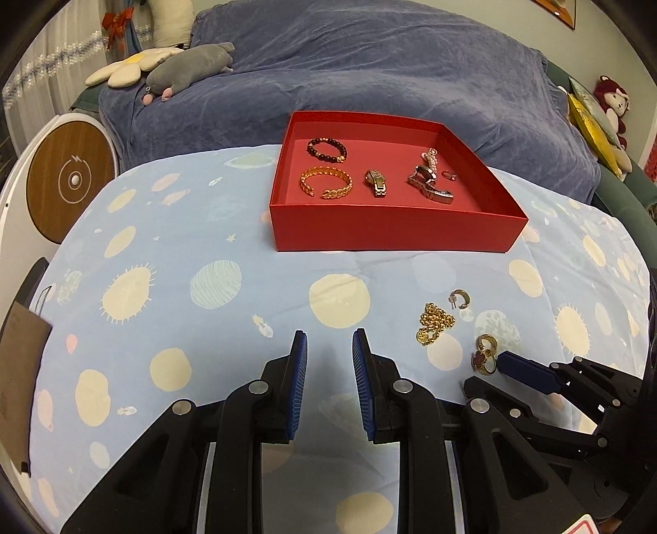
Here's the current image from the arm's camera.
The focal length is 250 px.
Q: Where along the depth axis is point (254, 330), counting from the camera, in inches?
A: 6.8 inches.
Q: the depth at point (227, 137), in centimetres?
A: 70.9 centimetres.
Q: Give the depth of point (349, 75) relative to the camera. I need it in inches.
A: 27.7 inches.
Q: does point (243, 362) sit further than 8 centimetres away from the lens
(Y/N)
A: Y.
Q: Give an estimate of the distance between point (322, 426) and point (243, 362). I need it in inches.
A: 2.6 inches.
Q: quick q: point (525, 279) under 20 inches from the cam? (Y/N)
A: Y.
